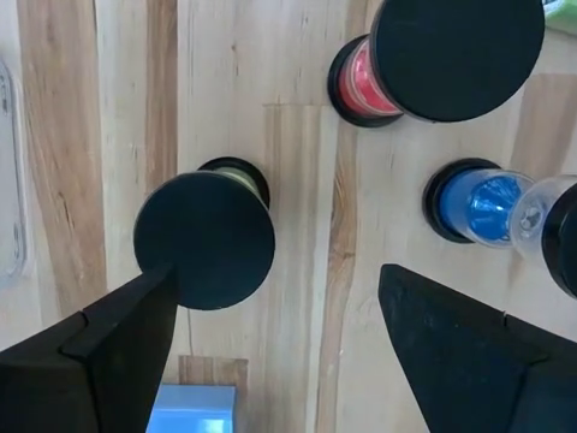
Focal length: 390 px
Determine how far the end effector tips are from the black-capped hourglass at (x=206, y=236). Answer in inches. 1.2
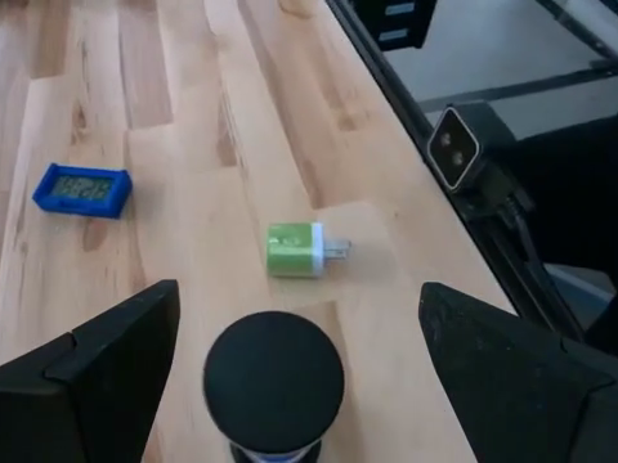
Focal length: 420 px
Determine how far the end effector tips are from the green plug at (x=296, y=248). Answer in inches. 5.4
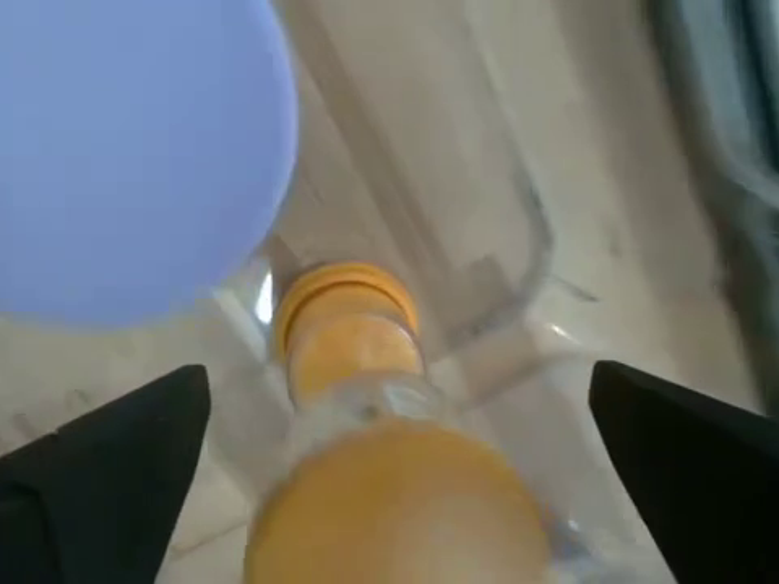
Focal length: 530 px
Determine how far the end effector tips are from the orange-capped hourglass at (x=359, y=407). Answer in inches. 1.2
